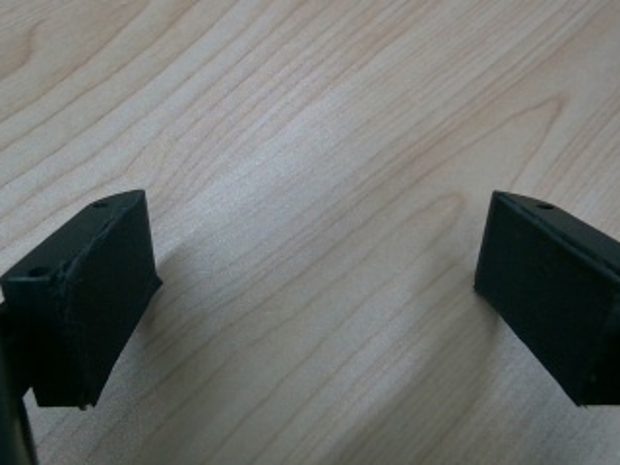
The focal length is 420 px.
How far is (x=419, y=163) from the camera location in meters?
0.121

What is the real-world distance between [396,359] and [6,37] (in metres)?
0.152

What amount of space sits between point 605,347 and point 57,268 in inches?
3.27

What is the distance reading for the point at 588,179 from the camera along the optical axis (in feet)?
0.400

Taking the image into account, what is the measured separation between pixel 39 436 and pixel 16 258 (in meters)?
0.044

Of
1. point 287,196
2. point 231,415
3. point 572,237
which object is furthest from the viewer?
point 287,196

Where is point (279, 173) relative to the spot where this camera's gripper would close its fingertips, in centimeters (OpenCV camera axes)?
(-0.8, -1.2, 0.9)

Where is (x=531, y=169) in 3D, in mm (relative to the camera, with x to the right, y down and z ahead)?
(63, -18, 122)

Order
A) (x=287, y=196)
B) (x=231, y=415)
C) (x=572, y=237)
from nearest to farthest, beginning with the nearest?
1. (x=572, y=237)
2. (x=231, y=415)
3. (x=287, y=196)

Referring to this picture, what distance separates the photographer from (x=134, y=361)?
96mm

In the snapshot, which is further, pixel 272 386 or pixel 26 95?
pixel 26 95

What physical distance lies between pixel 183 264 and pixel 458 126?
0.088 metres

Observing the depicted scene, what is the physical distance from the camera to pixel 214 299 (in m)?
0.102

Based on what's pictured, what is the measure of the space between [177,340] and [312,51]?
3.80 inches

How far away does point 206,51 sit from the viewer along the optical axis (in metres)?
0.132

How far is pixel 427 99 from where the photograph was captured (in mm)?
130

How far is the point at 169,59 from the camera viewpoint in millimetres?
130

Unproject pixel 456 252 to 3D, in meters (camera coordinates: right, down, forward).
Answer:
(0.038, 0.005, 0.111)

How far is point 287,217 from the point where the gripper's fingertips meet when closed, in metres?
0.007

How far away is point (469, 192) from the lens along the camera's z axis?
118mm

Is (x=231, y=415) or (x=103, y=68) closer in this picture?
(x=231, y=415)

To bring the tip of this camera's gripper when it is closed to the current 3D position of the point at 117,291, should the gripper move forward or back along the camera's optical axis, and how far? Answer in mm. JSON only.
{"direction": "back", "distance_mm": 30}

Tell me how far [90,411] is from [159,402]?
0.016 meters

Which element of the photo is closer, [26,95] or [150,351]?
[150,351]

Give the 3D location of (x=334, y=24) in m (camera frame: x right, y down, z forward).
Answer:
(0.008, -0.069, 0.139)

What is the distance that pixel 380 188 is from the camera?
11.7cm

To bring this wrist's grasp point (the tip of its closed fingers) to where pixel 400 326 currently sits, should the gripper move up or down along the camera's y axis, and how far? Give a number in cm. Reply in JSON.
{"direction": "down", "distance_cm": 2.7}
